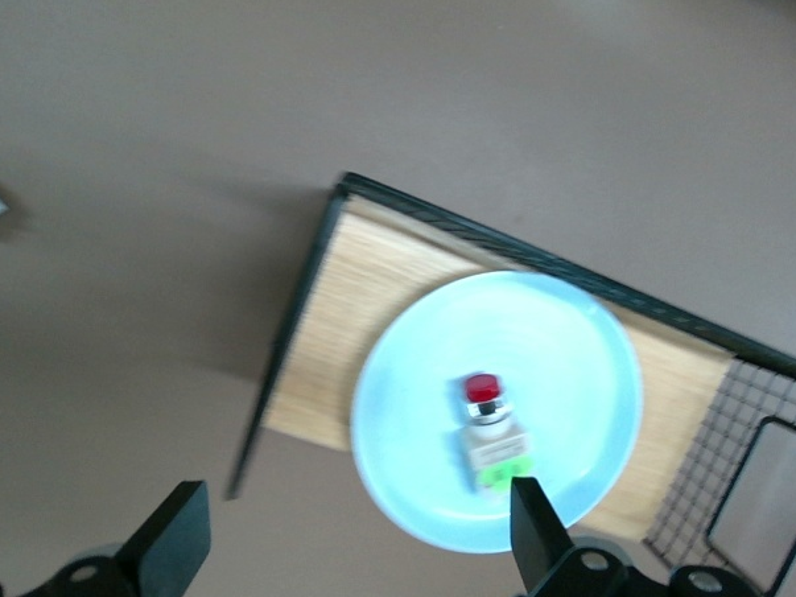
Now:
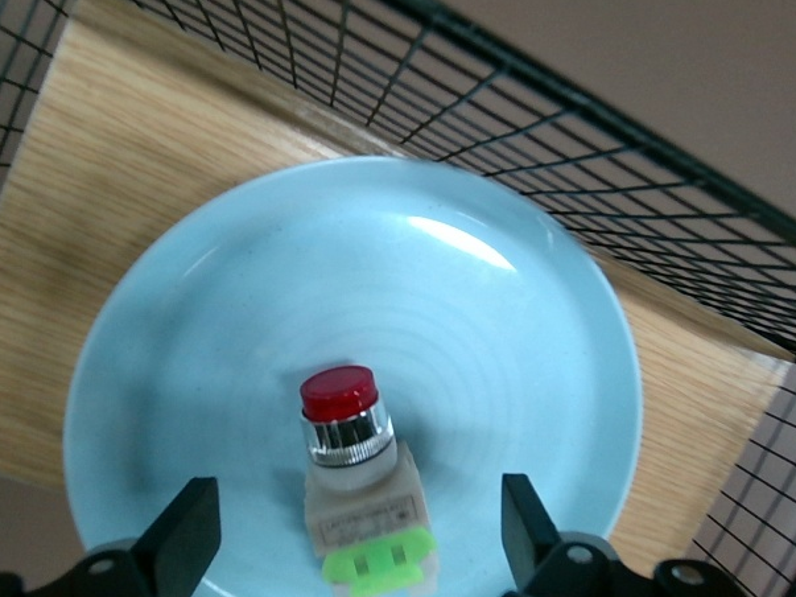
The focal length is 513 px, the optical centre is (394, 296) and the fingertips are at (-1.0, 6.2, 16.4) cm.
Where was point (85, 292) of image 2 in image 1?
[346, 343]
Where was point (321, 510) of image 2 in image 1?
[476, 447]
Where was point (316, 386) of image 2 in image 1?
[472, 384]
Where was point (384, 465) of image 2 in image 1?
[509, 423]
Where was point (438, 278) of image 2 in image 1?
[534, 327]
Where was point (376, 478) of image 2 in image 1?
[505, 430]
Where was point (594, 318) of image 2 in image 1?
[615, 346]
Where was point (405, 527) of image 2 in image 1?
[519, 454]
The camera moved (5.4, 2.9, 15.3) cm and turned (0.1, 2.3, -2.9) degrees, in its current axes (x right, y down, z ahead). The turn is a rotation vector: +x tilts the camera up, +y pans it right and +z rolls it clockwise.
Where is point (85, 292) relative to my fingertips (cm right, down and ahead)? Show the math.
Same point in image 1: (346, 343)
Lens distortion: small
Without the rotation = (346, 343) rotated by (-0.1, -2.3, 2.9) degrees = (323, 341)
Disparity in x = 323 - 85 = 238 px
Pixels from centre = 323 - 394 = -71 px
Depth = (focal length * move right - pixels from centre * move ahead) / disparity = (513 * 5.4 - (-71) * 15.3) / 238 = (2770.2 - (-1086.3)) / 238 = 3856.5 / 238 = 16.2 cm
Right of the camera = (x - centre x) * depth / focal length = (85 - 394) * 16.2 / 513 = -9.8 cm
Down from the camera = (y - centre y) * depth / focal length = (292 - 296) * 16.2 / 513 = -0.1 cm
Offset = (right, down, depth) - fingertips = (-9.8, -0.1, 16.2) - (-1.0, 6.2, 16.4) = (-8.8, -6.3, -0.2) cm
Between the fingers? no
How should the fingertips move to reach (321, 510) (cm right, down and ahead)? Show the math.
Same point in image 1: (476, 447)
Lens distortion: small
Without the rotation = (476, 447) rotated by (-0.1, -2.3, 2.9) degrees = (447, 451)
Disparity in x = 447 - 321 = 126 px
Pixels from centre = 447 - 394 = 53 px
Depth = (focal length * move right - pixels from centre * move ahead) / disparity = (513 * 5.4 - 53 * 15.3) / 126 = (2770.2 - 810.9) / 126 = 1959.3 / 126 = 15.5 cm
Right of the camera = (x - centre x) * depth / focal length = (321 - 394) * 15.5 / 513 = -2.2 cm
Down from the camera = (y - centre y) * depth / focal length = (510 - 296) * 15.5 / 513 = 6.5 cm
Offset = (right, down, depth) - fingertips = (-2.2, 6.5, 15.5) - (-1.0, 6.2, 16.4) = (-1.2, 0.3, -0.9) cm
Between the fingers? yes
